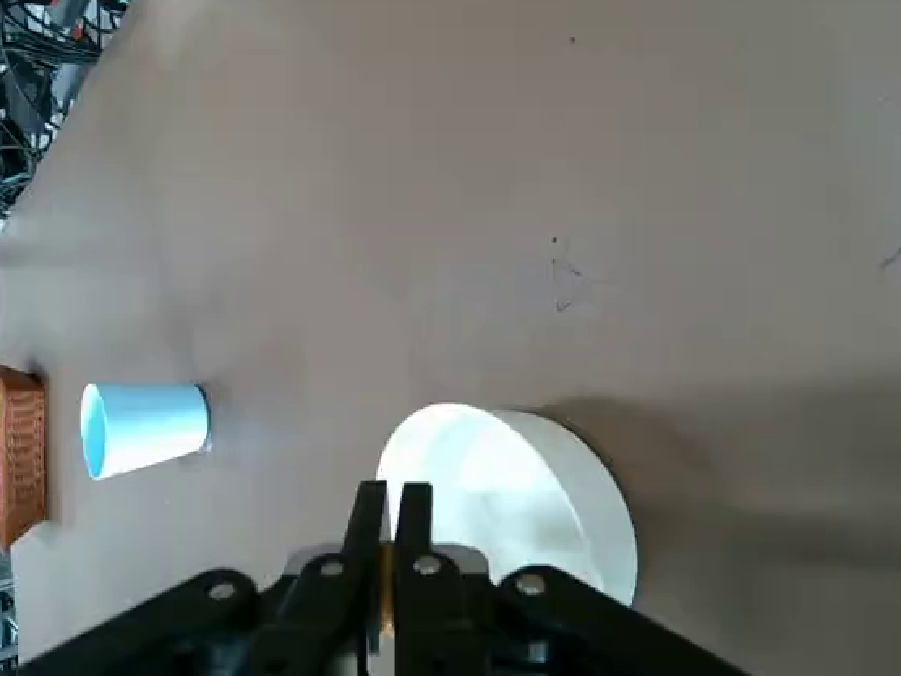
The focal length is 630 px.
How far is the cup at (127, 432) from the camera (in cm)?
50.1
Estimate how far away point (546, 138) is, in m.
0.267
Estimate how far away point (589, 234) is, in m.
0.252
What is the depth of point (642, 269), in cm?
23.5
